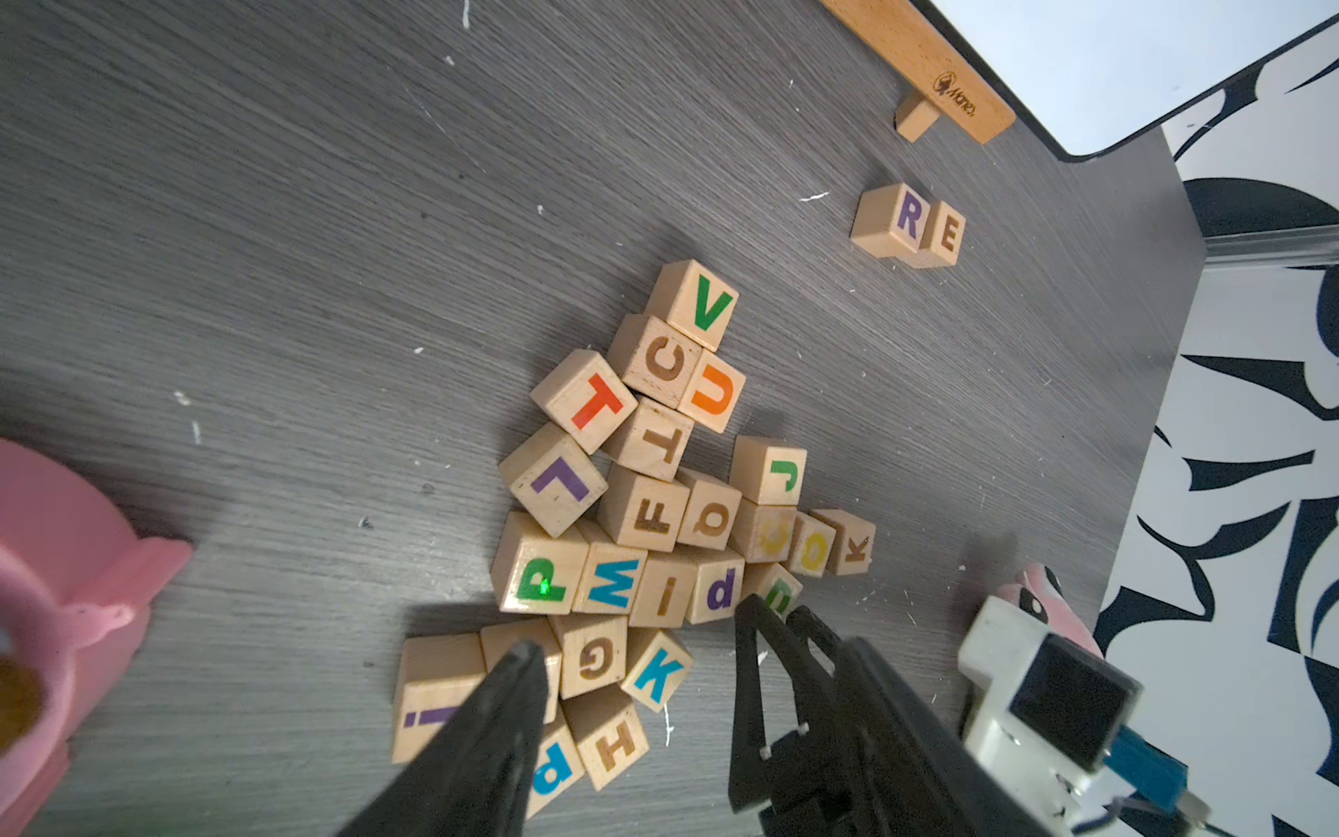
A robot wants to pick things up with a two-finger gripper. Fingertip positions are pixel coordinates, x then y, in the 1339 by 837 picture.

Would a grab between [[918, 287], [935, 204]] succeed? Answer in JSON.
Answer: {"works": true}

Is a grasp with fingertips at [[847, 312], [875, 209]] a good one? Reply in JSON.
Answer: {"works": false, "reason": "finger_hits_object"}

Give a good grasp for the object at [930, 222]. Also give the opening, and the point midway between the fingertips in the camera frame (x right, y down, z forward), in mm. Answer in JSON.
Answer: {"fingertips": [[891, 282], [916, 185]], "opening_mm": 62, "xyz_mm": [148, -105, 304]}

